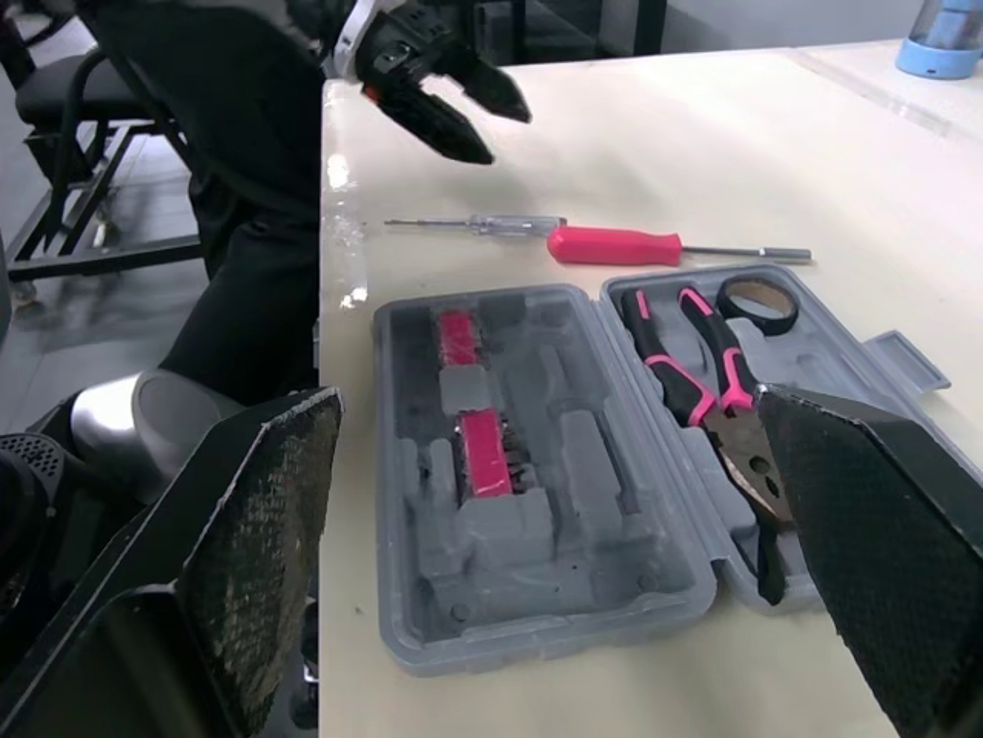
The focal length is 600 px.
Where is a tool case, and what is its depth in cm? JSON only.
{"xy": [619, 538], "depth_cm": 23.2}
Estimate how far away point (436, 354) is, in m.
0.314
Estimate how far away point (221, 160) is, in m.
0.829
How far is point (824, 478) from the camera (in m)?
0.082
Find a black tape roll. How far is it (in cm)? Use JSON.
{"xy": [753, 299], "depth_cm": 33.6}
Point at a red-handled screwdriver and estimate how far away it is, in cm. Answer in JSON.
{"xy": [575, 245], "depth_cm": 37.7}
